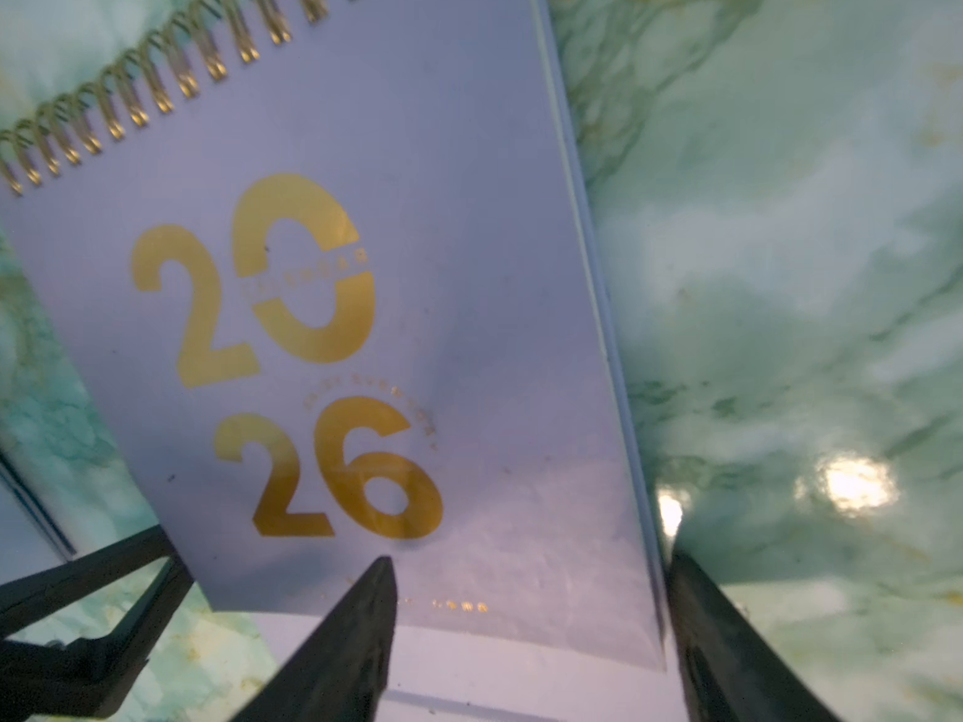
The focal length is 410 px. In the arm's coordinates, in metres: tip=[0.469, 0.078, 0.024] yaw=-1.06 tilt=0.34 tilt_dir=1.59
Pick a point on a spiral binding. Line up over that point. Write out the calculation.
Spiral binding: at (121, 82)
Spot straight below the gripper: (529, 564)
Error right in the picture ≈ -0.093 m
Error up in the picture ≈ 0.100 m
Picture right, in the arm's axes = (cos(yaw), sin(yaw)) = (cos(-1.06), sin(-1.06)) = (0.489, -0.872)
Picture up, in the arm's axes = (-sin(yaw), cos(yaw)) = (0.872, 0.489)
Move = error right × picture right + error up × picture up = -0.093 × (0.489, -0.872) + 0.100 × (0.872, 0.489) = (0.042, 0.130) m
Goal = tip + move = (0.469, 0.078) + (0.042, 0.130) = (0.511, 0.208) m
Distance to move = √(0.042² + 0.130²) = 0.137 m
Already lined up (within 0.02 m)? 0.137 ≥ 0.02, so no
